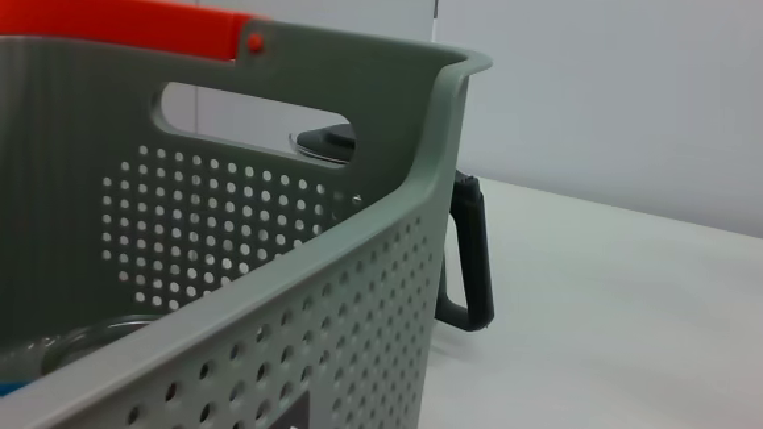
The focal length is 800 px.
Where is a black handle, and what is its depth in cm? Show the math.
Location: (472, 316)
Edge pixels: (465, 175), (465, 329)
Size in the image = 329 − 175 = 154 px
Actual size ≈ 9.3 cm
Depth = focal length × actual size / size in the image = 800 × 9.3 / 154 = 48.3 cm
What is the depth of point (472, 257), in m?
0.465
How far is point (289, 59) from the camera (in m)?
0.370
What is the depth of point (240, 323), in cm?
17.3
